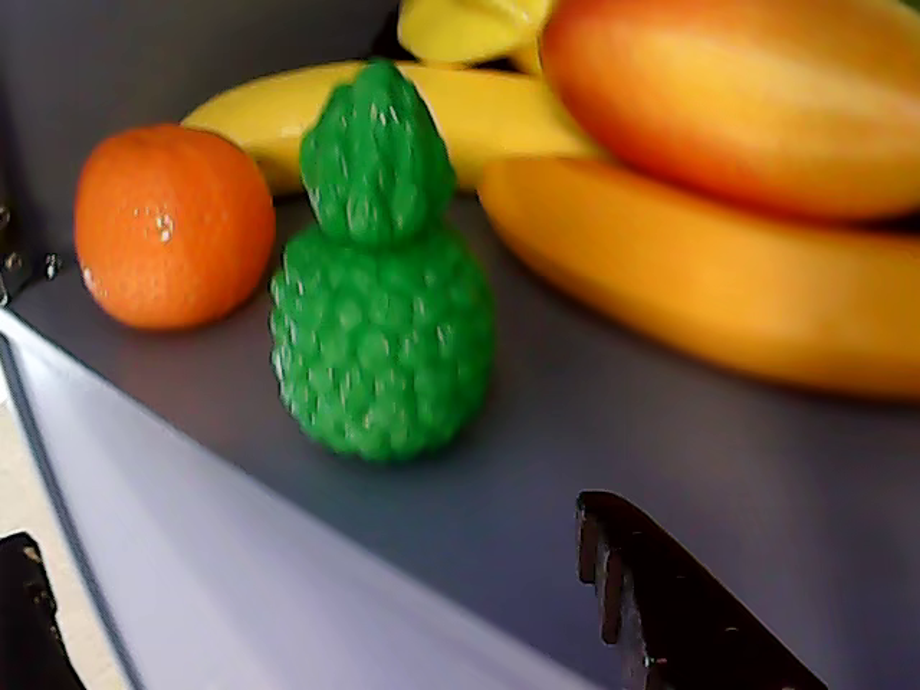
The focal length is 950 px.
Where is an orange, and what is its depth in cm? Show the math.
Position in the image: (174, 216)
Endpoints: (175, 125), (175, 328)
Span in pixels = 328 − 125 = 203 px
True span ≈ 5.0 cm
Distance = focal length × true span ÷ span in pixels = 950 × 5.0 ÷ 203 = 23.4 cm
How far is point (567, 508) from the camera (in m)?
0.168
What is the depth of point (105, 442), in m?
0.252
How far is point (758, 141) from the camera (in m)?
0.181
